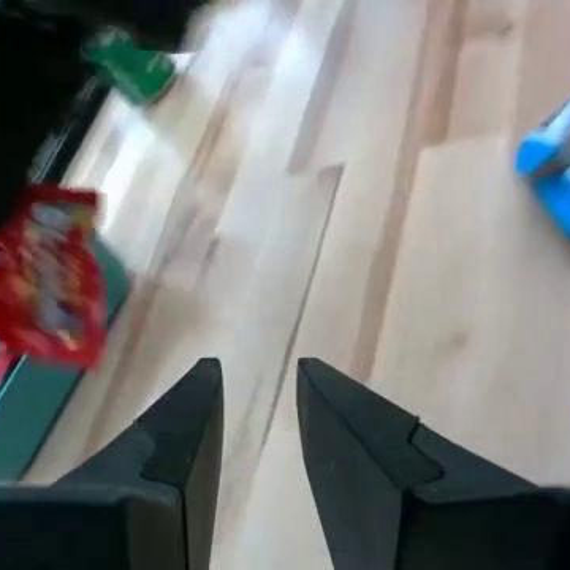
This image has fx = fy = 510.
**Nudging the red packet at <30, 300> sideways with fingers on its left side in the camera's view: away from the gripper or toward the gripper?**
Toward the gripper.

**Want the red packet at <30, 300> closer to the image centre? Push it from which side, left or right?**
Left.

